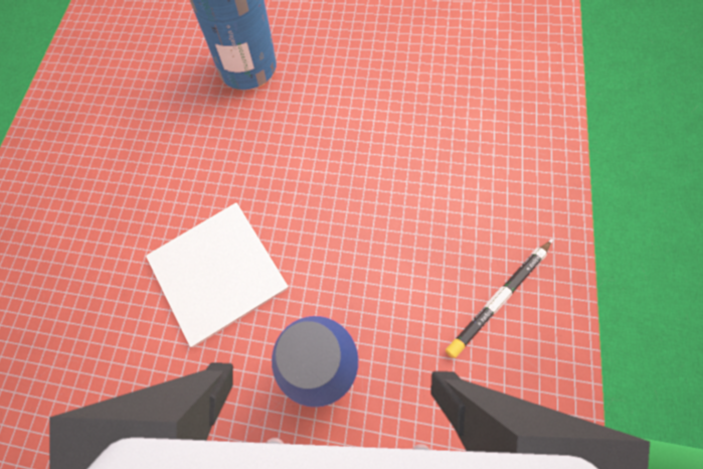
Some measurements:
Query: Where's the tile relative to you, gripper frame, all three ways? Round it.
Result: 10 cm left, 2 cm up, 20 cm forward.
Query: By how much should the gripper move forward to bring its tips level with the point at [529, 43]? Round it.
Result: 28 cm.
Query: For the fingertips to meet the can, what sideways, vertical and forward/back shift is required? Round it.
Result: 8 cm left, 23 cm up, 22 cm forward.
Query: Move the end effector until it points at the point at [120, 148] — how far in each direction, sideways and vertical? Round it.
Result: 21 cm left, 14 cm up.
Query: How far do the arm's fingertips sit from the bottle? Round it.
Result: 2 cm.
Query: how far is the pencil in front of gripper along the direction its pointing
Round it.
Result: 17 cm.
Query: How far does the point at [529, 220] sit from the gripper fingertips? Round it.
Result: 29 cm.
